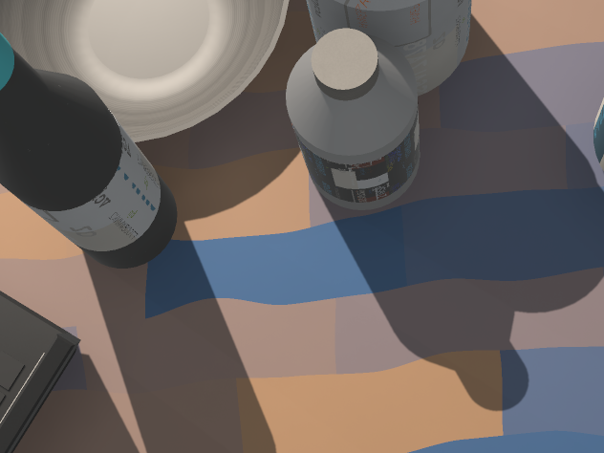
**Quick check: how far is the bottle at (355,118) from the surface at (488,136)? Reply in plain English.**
My estimate is 13.1 cm.

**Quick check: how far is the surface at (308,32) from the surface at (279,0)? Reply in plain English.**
My estimate is 3.5 cm.

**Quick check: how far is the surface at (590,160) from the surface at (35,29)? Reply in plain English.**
My estimate is 33.0 cm.

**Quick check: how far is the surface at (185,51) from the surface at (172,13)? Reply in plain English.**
My estimate is 2.6 cm.

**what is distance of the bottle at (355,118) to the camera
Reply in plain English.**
51.0 cm or so.

